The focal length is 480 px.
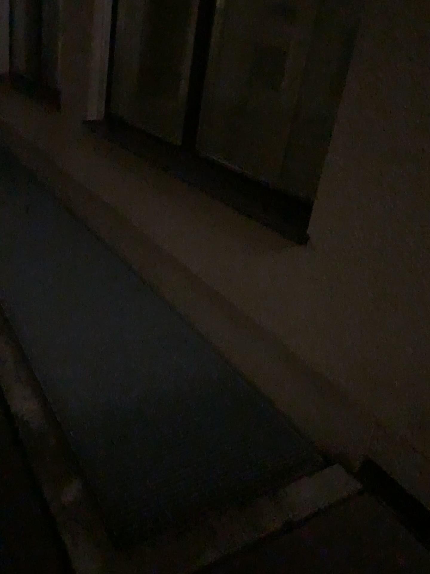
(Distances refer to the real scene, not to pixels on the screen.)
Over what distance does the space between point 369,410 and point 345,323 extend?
0.34m

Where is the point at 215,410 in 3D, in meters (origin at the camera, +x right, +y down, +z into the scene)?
(0.00, 0.58, 2.15)

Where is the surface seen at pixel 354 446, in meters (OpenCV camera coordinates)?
(0.56, 0.66, 1.90)

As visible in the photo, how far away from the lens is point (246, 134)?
306 cm

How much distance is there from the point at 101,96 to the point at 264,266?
2.38 metres

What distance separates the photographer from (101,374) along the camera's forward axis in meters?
2.24

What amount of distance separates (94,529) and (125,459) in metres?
0.32

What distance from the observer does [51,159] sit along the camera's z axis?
4781mm

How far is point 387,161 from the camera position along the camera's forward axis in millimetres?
1636

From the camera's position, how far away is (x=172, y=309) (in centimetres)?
294

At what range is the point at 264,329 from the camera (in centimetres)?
229

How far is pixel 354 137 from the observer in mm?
1746

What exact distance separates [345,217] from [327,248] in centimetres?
16

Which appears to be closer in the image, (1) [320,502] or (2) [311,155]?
(1) [320,502]

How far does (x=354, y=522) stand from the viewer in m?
1.70

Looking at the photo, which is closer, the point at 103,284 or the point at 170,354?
the point at 170,354

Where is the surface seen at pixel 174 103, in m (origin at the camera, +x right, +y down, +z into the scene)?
(-0.32, -1.43, 3.85)

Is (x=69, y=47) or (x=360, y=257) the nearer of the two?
(x=360, y=257)

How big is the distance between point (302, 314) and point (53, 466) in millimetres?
1148

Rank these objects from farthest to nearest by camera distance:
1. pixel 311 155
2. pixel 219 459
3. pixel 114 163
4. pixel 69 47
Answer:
pixel 69 47 → pixel 114 163 → pixel 311 155 → pixel 219 459

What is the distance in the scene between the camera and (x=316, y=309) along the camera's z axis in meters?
2.01

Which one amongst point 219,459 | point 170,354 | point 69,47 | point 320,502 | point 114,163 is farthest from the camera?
point 69,47

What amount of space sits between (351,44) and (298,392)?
68.0 inches
